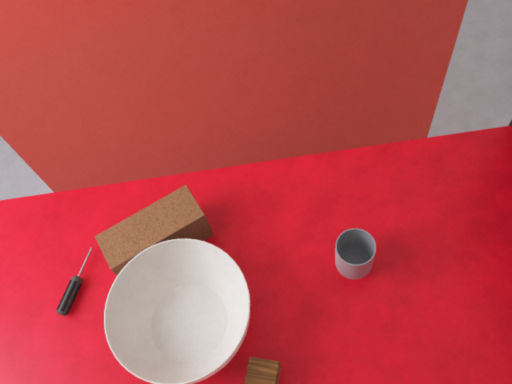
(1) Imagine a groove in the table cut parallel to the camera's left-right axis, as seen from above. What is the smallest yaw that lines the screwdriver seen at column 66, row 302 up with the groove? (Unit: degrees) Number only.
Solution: 73
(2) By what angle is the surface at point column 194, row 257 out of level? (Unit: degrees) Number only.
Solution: 61
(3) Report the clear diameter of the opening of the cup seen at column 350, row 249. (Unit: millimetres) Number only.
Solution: 63
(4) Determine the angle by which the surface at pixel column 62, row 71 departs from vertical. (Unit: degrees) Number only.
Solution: 0
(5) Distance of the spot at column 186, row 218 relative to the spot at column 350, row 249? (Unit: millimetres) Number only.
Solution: 298
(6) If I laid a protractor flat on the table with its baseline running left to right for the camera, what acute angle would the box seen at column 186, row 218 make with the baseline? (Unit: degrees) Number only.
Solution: 31
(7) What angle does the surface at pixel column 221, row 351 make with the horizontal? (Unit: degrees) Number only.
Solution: 43
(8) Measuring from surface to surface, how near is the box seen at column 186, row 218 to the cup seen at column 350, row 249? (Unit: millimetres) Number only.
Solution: 228
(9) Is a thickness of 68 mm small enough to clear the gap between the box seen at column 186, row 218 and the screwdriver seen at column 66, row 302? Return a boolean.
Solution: false
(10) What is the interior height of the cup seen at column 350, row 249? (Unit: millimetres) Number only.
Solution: 67
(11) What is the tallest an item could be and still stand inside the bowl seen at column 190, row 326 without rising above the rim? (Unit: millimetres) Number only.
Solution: 90
